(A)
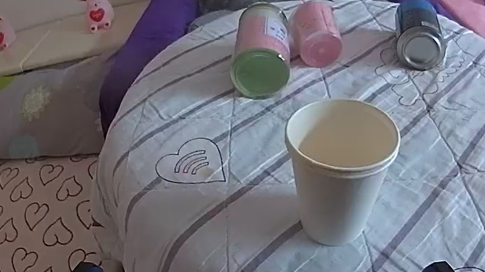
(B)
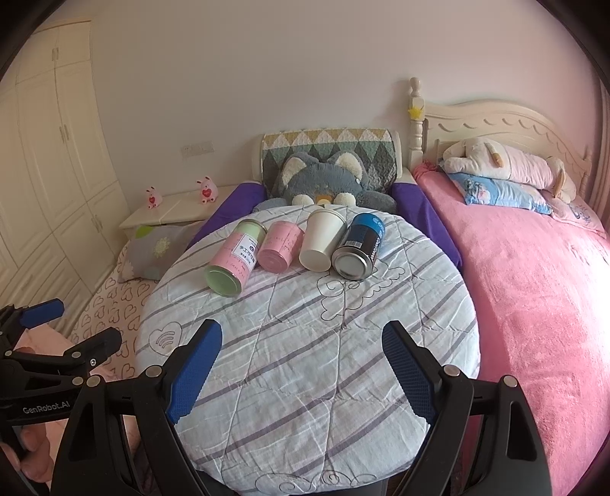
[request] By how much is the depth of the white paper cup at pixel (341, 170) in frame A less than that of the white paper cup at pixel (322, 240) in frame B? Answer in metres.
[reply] 0.152 meters.
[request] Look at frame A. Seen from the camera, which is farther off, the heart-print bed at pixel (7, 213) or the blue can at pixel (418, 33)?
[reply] The heart-print bed.
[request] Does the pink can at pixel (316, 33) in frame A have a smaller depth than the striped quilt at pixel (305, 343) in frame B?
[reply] No.
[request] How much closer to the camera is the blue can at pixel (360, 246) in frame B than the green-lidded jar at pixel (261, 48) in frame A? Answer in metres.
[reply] 0.056 meters.
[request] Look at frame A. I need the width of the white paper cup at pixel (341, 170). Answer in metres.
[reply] 0.065 meters.
